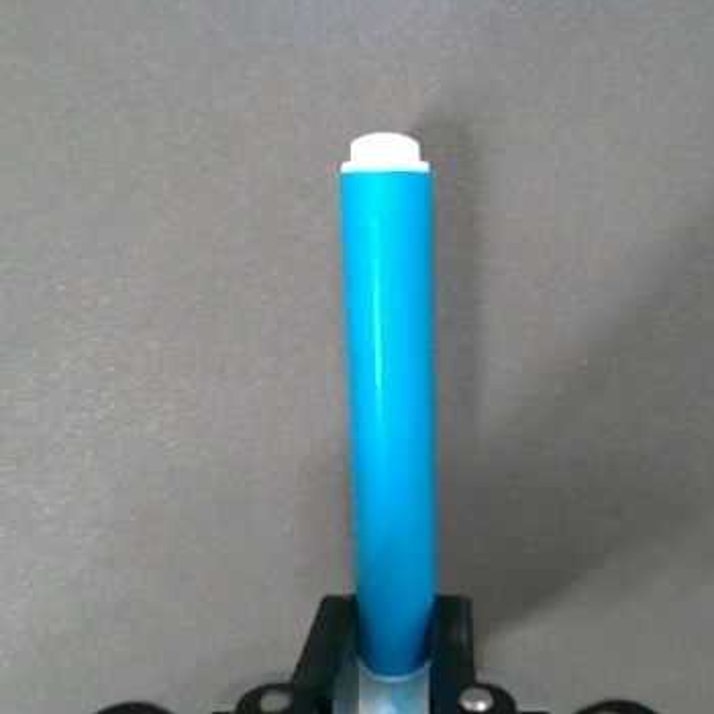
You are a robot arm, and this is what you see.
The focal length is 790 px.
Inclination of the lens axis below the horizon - 79°
